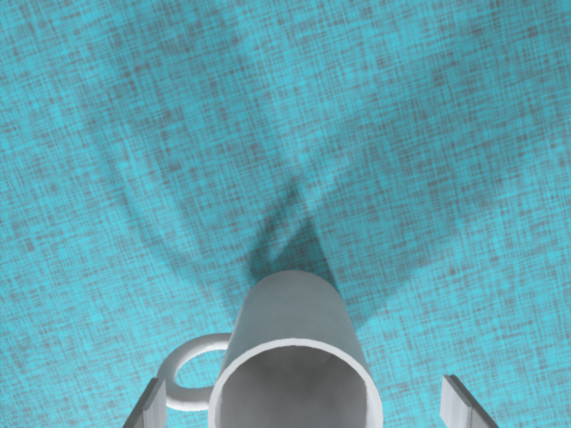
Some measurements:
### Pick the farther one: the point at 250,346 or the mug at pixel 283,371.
mug at pixel 283,371

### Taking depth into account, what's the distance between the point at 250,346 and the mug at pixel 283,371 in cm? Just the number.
11.0

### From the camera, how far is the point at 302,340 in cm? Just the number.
14.6

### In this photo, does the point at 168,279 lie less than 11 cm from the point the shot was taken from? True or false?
False

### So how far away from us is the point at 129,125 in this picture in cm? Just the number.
22.6

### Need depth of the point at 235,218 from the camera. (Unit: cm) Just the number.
23.4

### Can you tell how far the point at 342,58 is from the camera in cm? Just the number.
21.9

